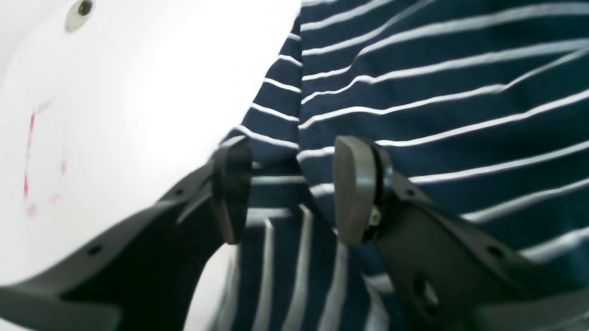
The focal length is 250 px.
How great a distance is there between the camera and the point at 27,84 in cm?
38.8

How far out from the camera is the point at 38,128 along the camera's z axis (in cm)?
34.1

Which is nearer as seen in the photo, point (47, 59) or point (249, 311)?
point (249, 311)

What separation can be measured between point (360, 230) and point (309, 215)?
0.088 meters

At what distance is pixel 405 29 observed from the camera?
0.182m

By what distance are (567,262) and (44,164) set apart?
49.4 cm

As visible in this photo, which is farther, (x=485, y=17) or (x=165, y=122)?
(x=165, y=122)

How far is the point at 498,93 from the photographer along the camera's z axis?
5.94 inches

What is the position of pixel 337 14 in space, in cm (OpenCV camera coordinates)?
(3.2, -13.2, 21.3)

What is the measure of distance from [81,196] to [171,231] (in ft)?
0.941

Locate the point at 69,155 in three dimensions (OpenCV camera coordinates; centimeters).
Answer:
(-27.9, -1.6, 29.9)

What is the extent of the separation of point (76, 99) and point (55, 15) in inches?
9.42

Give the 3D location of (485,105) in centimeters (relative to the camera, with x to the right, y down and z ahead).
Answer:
(11.3, -3.8, 15.1)

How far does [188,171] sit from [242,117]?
0.228 ft

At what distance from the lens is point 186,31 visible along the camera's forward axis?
0.283 m

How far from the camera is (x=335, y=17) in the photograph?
213 mm

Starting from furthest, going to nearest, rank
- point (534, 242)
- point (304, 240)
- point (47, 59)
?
point (47, 59)
point (304, 240)
point (534, 242)

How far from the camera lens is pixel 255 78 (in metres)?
0.228

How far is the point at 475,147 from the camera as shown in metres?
0.147

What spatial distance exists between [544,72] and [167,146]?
0.961ft

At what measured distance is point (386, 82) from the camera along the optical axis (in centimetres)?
18.0

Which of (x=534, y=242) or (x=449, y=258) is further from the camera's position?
(x=534, y=242)

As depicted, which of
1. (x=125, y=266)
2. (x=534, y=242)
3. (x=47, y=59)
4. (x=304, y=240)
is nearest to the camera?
(x=125, y=266)
